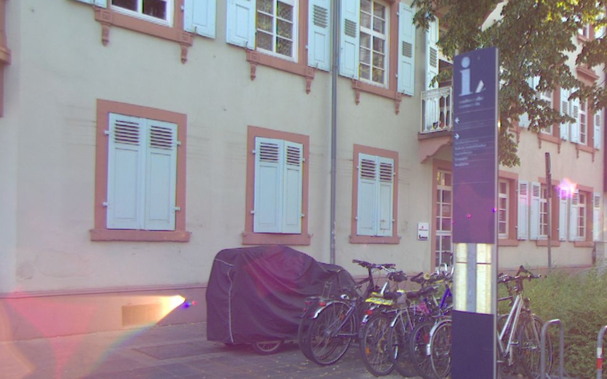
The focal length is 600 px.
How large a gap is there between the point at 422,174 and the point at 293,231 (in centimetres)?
397

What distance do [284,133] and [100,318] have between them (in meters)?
4.33

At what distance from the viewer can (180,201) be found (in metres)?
10.0

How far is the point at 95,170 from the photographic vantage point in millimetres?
9195

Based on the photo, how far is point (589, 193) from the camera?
63.6 feet

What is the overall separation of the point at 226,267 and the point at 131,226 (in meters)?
2.60

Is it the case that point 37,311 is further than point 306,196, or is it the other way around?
point 306,196

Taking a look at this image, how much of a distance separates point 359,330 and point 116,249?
14.3ft

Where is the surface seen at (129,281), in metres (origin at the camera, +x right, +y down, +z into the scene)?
(-2.53, 1.33, 9.42)

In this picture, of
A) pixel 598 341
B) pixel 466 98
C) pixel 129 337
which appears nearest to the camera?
pixel 466 98

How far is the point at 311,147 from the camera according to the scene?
1168cm

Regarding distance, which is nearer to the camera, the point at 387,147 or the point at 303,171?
the point at 303,171

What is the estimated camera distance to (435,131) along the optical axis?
13.1 meters

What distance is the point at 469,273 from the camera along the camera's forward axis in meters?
4.31

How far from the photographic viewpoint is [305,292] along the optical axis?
6979mm

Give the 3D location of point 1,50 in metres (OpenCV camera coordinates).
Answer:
(-3.79, -1.69, 8.62)

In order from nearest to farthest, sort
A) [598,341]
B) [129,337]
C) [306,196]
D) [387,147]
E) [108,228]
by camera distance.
[598,341]
[129,337]
[108,228]
[306,196]
[387,147]

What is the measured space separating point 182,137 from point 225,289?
3580 mm

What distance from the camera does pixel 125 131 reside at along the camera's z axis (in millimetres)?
9445

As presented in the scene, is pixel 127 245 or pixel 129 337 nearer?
pixel 129 337

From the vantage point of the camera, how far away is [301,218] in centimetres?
1147

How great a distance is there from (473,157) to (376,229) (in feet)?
27.5

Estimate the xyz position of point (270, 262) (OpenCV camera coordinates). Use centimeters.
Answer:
(-40, 89, 771)
